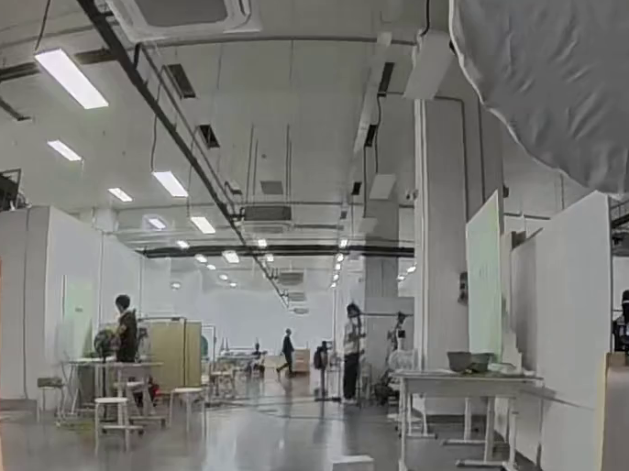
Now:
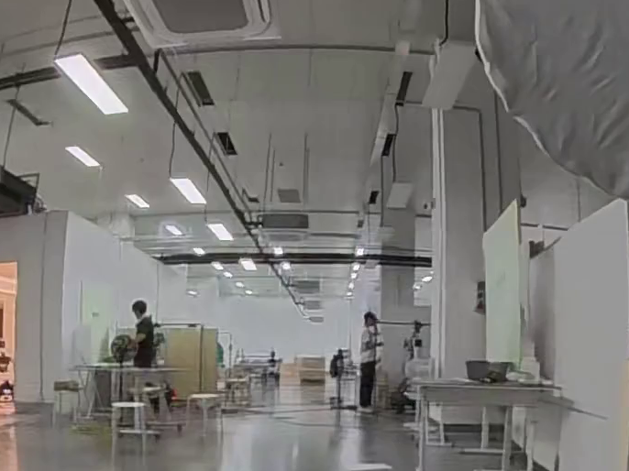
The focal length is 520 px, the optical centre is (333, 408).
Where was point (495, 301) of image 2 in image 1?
[477, 291]
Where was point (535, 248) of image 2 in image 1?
[517, 239]
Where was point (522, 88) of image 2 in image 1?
[496, 80]
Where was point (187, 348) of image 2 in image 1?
[170, 342]
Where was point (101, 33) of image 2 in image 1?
[81, 27]
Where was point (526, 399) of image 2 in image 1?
[508, 391]
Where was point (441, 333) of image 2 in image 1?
[424, 324]
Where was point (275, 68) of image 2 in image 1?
[257, 60]
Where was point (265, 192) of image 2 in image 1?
[248, 185]
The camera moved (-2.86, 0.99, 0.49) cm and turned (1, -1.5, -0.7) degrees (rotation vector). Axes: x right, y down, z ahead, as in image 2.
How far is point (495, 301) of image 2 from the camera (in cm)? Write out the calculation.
Match in image 1: (477, 291)
Lens distortion: too large to triangulate
Depth ≈ 439.1 cm
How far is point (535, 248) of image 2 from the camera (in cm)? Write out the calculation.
Match in image 1: (517, 239)
Lens distortion: too large to triangulate
Depth ≈ 413.8 cm
